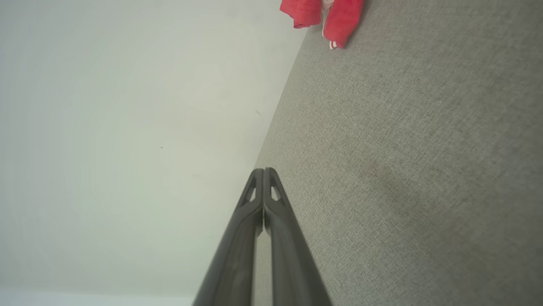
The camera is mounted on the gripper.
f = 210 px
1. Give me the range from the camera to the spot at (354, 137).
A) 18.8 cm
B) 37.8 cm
A
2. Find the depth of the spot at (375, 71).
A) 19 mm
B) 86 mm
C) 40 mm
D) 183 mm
D
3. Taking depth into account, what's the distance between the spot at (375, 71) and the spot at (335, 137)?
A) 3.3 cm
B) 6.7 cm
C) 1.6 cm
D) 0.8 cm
B
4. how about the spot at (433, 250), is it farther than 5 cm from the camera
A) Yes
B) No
A
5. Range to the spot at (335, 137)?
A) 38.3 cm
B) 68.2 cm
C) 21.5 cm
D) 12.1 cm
C
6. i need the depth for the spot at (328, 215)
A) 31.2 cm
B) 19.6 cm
B
